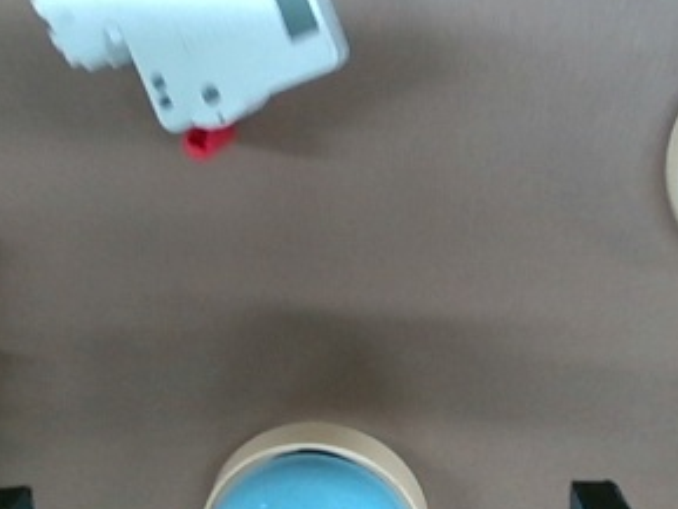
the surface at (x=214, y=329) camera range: 25.8 centimeters.
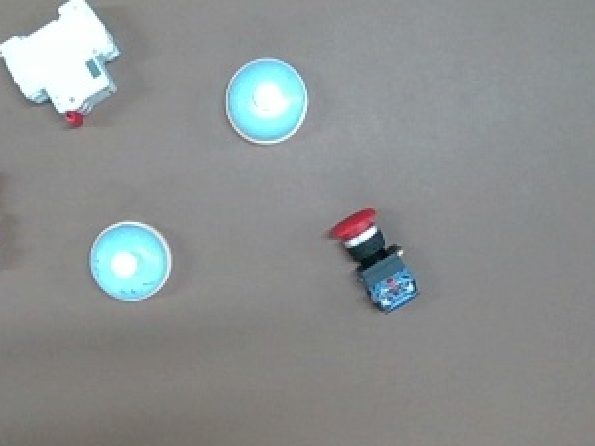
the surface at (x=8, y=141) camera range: 61.1 centimeters.
